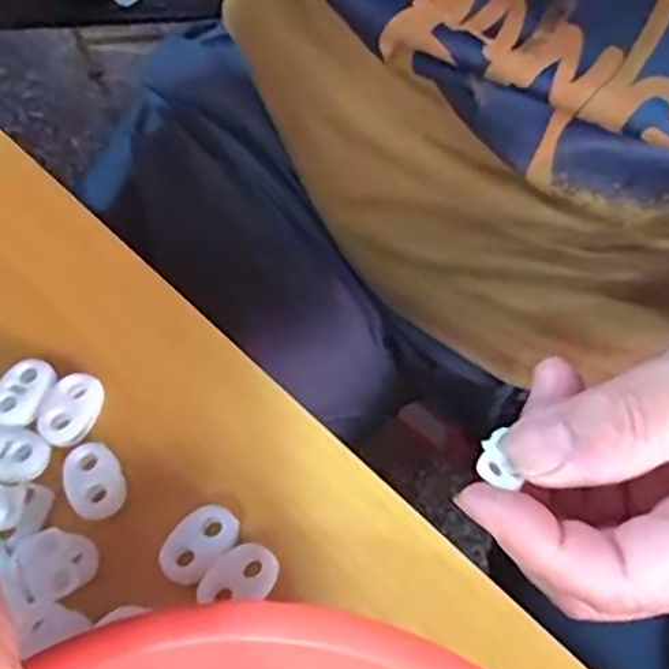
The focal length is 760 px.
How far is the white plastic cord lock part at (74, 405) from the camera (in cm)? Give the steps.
Endpoints: (90, 375), (49, 444)
Real size ≈ 2.3 cm
Size in the image = √((90 − 49)² + (444 − 375)²) = 80 px
Distance = focal length × real size ÷ size in the image = 760 × 2.3 ÷ 80 = 21.8 cm
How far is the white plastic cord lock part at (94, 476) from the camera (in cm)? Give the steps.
Endpoints: (94, 442), (94, 520)
Real size ≈ 2.2 cm
Size in the image = 520 − 442 = 78 px
Distance = focal length × real size ÷ size in the image = 760 × 2.2 ÷ 78 = 21.4 cm
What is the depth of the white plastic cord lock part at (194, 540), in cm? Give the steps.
Endpoints: (229, 511), (166, 577)
Real size ≈ 2.4 cm
Size in the image = √((229 − 166)² + (577 − 511)²) = 91 px
Distance = focal length × real size ÷ size in the image = 760 × 2.4 ÷ 91 = 20.0 cm
